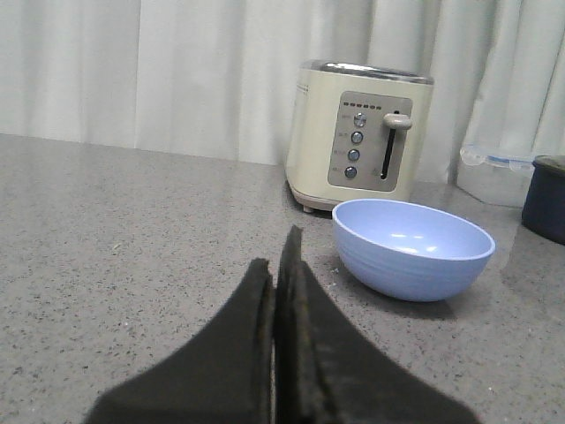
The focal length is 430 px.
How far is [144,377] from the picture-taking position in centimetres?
6.1

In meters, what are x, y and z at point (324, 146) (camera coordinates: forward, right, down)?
(0.501, 0.048, -0.055)

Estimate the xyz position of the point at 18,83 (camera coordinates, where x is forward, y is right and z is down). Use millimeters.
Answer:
(707, -424, -178)

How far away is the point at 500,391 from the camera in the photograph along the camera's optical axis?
10.45 inches

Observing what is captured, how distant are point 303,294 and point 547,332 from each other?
326 millimetres

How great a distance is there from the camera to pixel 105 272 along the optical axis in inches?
13.58

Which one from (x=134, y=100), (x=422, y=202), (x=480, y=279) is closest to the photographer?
(x=480, y=279)

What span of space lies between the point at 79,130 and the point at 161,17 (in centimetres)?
23.2

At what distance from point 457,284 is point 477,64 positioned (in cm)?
52.8

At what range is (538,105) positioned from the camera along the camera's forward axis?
2.469 feet

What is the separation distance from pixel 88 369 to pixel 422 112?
411 millimetres

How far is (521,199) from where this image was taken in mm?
685

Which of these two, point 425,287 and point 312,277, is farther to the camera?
point 425,287

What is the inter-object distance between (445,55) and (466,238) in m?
0.421

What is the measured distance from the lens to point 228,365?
0.216ft

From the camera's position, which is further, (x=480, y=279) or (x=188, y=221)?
(x=188, y=221)

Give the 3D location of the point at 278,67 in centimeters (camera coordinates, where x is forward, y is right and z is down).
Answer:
(71.8, -0.7, -20.8)

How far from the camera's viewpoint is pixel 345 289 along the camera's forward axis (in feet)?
1.201

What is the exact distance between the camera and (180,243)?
0.412m

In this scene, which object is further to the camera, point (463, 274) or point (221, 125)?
point (221, 125)

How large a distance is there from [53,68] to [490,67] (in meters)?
0.707

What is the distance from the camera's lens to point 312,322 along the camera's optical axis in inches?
3.19

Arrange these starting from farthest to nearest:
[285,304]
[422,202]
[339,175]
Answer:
[422,202]
[339,175]
[285,304]
